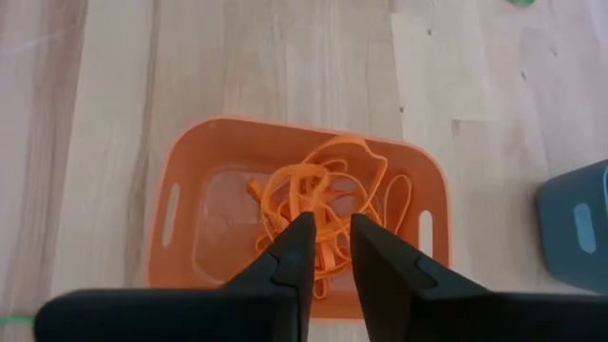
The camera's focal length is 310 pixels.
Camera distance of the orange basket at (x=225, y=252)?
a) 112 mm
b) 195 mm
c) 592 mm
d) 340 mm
b
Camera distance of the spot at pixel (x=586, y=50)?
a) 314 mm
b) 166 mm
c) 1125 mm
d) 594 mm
a
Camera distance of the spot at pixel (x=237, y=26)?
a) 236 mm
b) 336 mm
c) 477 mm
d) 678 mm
a
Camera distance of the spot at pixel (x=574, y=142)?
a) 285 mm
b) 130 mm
a
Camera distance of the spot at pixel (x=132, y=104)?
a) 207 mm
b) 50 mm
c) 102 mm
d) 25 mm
a
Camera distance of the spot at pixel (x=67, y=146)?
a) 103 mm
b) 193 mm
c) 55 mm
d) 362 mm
b
